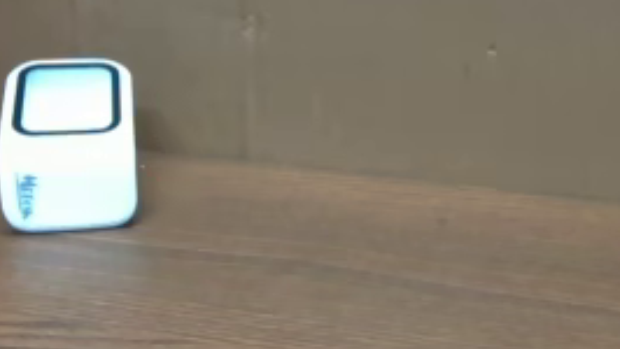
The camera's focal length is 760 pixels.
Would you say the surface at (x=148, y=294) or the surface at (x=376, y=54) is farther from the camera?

The surface at (x=376, y=54) is deeper.

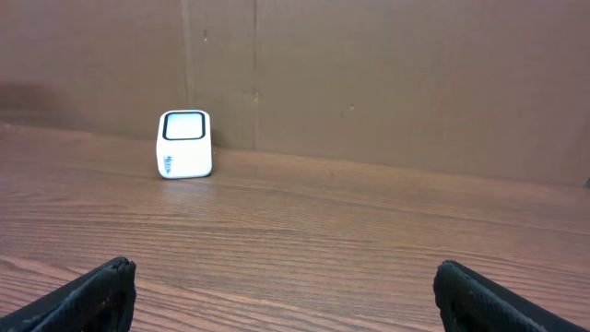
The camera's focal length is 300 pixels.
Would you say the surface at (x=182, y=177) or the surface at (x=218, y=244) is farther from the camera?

The surface at (x=182, y=177) is deeper.

